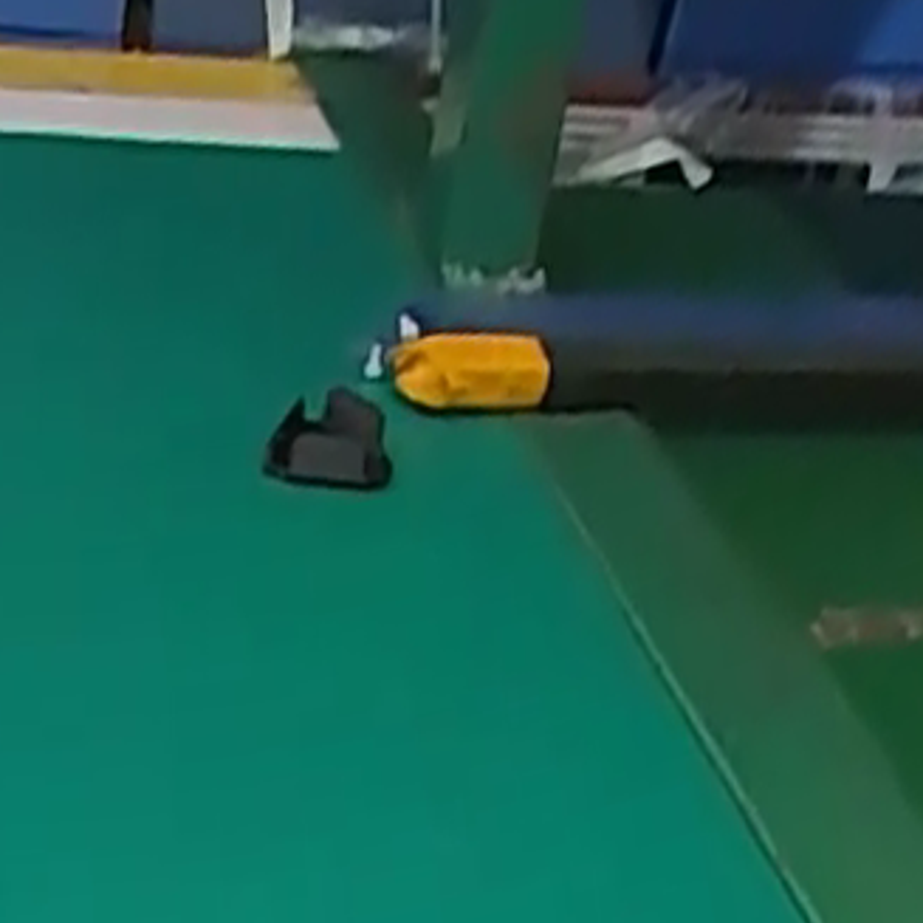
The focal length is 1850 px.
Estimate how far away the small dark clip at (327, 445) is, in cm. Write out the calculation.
Edges: (263, 466), (392, 466)
Physical size ≈ 4.2 cm
Size in pixels = 392 - 263 = 129 px
Depth = focal length · physical size / size in pixels = 1850 · 4.2 / 129 = 60.2 cm
